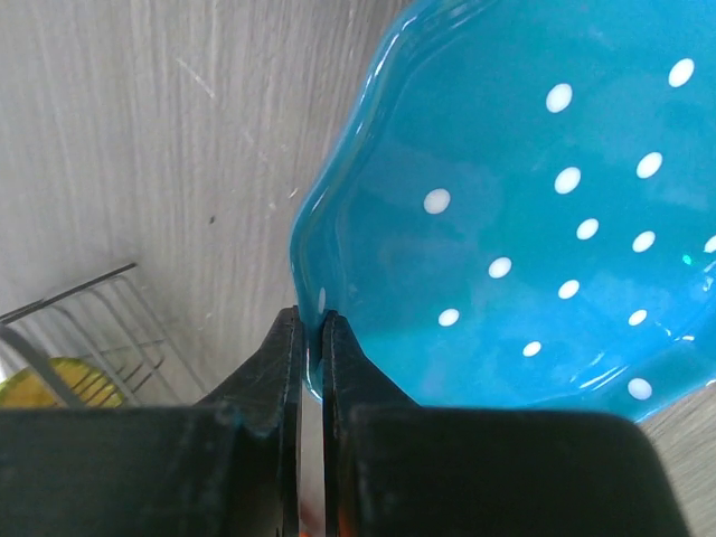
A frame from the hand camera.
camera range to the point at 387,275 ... 15.3cm
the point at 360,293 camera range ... 15.2cm
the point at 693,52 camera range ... 14.0cm
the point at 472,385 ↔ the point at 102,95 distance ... 27.3cm
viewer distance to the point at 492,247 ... 16.1cm
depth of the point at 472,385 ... 18.7cm
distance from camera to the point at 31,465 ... 3.0cm
